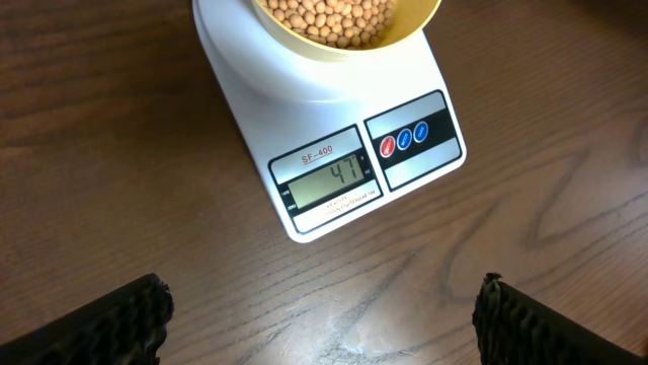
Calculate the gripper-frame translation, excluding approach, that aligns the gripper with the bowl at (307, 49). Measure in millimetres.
Left: 10 mm, up: 59 mm
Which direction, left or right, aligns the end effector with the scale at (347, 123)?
Right
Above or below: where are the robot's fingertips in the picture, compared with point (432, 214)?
Below
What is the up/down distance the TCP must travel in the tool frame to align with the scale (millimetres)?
Up: 9 mm
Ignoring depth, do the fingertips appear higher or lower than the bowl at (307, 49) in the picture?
Lower
